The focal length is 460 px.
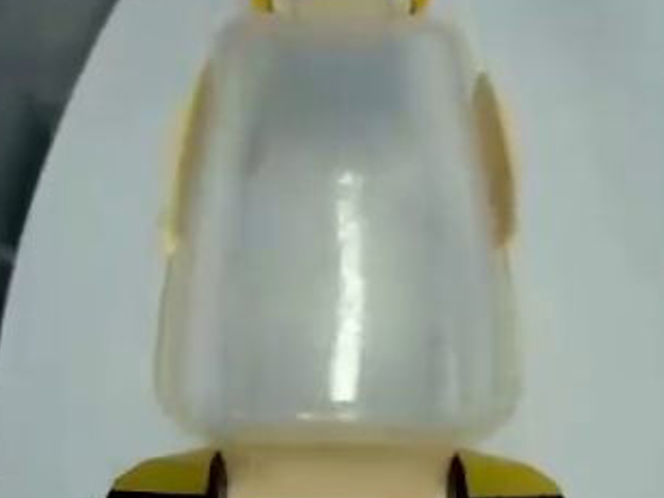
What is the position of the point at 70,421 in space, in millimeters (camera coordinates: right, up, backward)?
(-140, -92, -205)

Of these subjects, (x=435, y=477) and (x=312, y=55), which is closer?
(x=435, y=477)

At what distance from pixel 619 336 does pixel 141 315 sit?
26.3 cm

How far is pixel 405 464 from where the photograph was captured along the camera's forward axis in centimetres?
11.2

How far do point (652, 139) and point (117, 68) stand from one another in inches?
15.39

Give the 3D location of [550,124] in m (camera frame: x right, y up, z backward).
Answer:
(0.143, 0.081, -0.269)

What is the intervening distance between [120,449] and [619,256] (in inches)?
11.73

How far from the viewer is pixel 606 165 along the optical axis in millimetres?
258

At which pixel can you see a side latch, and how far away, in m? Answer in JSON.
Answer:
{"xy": [494, 163], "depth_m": 0.135}

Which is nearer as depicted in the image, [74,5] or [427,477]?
[427,477]

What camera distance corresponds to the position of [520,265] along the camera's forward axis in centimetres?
23.5

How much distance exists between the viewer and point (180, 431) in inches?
8.05

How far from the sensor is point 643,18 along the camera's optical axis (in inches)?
12.59

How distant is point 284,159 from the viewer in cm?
20.4

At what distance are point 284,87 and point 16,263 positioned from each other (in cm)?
19.5

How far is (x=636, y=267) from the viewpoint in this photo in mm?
233

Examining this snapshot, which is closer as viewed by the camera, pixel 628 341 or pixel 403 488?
pixel 403 488

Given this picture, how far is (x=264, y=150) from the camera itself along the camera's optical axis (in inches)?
8.11
